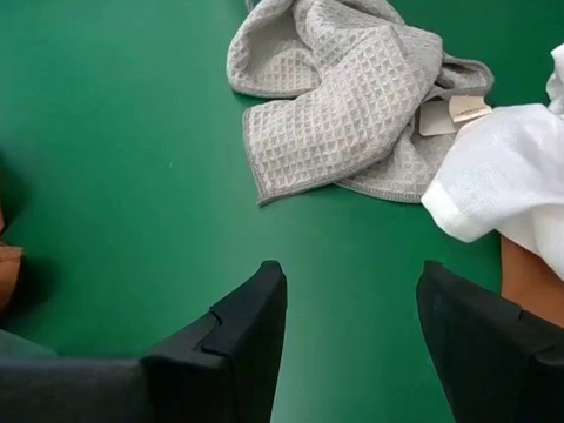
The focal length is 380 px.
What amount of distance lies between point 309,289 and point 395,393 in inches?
3.07

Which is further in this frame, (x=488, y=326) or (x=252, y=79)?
(x=252, y=79)

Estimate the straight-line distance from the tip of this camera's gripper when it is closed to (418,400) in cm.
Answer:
13.2

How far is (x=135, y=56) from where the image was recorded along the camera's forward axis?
0.422 meters

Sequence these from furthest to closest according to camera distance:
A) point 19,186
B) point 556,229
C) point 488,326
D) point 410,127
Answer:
point 19,186, point 410,127, point 556,229, point 488,326

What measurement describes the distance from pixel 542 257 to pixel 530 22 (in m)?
0.246

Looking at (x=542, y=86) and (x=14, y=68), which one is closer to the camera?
(x=542, y=86)

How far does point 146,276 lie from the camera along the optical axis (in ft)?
0.897

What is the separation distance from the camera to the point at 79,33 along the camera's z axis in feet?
1.548

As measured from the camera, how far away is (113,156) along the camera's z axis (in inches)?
13.59

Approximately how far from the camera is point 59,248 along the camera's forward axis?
0.303m

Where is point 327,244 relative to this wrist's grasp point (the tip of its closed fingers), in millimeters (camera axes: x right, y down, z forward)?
(11, 2, 149)

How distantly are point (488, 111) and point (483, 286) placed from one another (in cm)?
11.5

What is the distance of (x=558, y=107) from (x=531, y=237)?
106 millimetres

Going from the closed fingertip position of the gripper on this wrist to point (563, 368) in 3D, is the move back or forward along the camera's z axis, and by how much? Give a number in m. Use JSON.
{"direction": "back", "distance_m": 0.060}

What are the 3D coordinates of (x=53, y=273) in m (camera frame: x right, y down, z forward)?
(-0.167, 0.045, 0.292)

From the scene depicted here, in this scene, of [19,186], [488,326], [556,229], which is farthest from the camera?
[19,186]

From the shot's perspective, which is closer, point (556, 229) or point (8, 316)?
point (556, 229)

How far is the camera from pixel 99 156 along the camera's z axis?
349mm

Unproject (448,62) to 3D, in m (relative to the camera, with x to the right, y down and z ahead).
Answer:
(0.130, -0.116, 0.286)

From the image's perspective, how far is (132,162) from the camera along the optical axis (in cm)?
33.6

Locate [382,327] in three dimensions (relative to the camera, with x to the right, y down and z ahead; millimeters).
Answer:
(60, 69, 221)

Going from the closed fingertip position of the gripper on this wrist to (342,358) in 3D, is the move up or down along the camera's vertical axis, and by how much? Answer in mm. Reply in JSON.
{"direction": "down", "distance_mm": 65}

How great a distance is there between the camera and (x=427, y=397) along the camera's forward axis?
0.645ft

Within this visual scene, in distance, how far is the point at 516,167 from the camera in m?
0.187

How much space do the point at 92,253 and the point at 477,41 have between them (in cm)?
36.8

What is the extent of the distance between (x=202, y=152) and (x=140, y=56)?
0.171m
